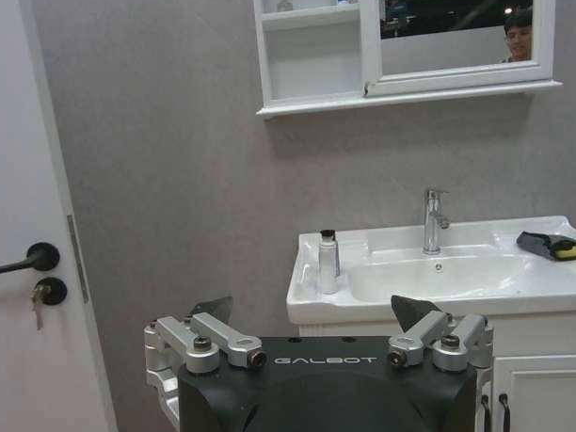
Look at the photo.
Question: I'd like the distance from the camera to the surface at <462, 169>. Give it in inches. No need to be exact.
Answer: It's 43 inches away.

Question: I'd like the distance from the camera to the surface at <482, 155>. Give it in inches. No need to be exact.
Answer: It's 43 inches away.

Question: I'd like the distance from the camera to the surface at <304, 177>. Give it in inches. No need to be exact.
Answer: It's 45 inches away.

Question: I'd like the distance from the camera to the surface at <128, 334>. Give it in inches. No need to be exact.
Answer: It's 52 inches away.

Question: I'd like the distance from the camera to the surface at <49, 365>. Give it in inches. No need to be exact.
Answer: It's 27 inches away.

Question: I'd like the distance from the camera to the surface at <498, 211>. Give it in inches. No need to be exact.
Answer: It's 44 inches away.

